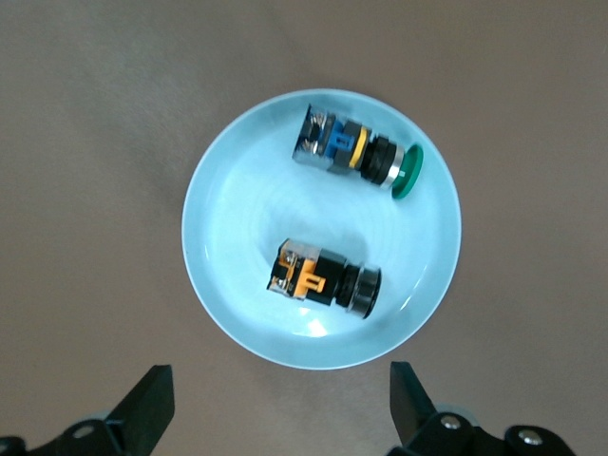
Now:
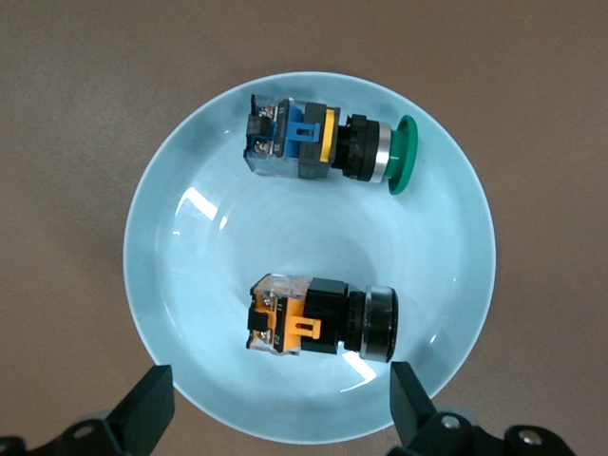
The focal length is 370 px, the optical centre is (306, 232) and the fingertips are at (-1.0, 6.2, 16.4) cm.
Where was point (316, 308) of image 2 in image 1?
[323, 270]
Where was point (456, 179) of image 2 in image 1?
[442, 198]
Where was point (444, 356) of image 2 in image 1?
[402, 325]
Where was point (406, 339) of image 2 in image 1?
[379, 307]
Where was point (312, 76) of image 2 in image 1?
[355, 97]
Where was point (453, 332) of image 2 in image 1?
[414, 309]
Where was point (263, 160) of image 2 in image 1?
[307, 154]
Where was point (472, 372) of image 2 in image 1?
[420, 341]
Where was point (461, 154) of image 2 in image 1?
[450, 181]
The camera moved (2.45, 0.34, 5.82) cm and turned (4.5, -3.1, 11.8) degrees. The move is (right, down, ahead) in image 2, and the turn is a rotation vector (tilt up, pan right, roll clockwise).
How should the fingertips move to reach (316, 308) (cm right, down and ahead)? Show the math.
Same point in image 1: (323, 270)
Lens distortion: small
Corrected for the turn = (323, 270) rotated by (-4.5, 3.1, -11.8) degrees = (354, 293)
Shift in x = 354 − 316 = 38 px
Pixels from centre = 354 − 306 = 48 px
Depth = (focal length × move right − pixels from centre × move ahead) / shift = (370 × 2.45 − 48 × 5.82) / 38 = (906.5 − 279.36) / 38 = 627.14 / 38 = 16.5 cm
Right of the camera = (x − centre x) × depth / focal length = (316 − 306) × 16.5 / 370 = 0.4 cm
Down from the camera = (y − centre y) × depth / focal length = (308 − 232) × 16.5 / 370 = 3.4 cm
From the fingertips = (right, down, depth) − fingertips = (0.4, 3.4, 16.5) − (-1.0, 6.2, 16.4) = (1.4, -2.8, 0.1) cm
Would closing now pinch that exact spot? no
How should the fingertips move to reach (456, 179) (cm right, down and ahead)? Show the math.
Same point in image 1: (442, 198)
Lens distortion: small
Corrected for the turn = (442, 198) rotated by (-4.5, 3.1, -11.8) degrees = (457, 197)
Shift in y = 197 − 179 = 18 px
Pixels from centre = 197 − 232 = -35 px
Depth = (focal length × move down − pixels from centre × move ahead) / shift = (370 × 0.34 − (-35) × 5.82) / 18 = (125.8 − (-203.7)) / 18 = 329.5 / 18 = 18.3 cm
Right of the camera = (x − centre x) × depth / focal length = (456 − 306) × 18.3 / 370 = 7.4 cm
Down from the camera = (y − centre y) × depth / focal length = (179 − 232) × 18.3 / 370 = -2.6 cm
From the fingertips = (right, down, depth) − fingertips = (7.4, -2.6, 18.3) − (-1.0, 6.2, 16.4) = (8.4, -8.8, 1.9) cm
Would closing now pinch that exact spot? no
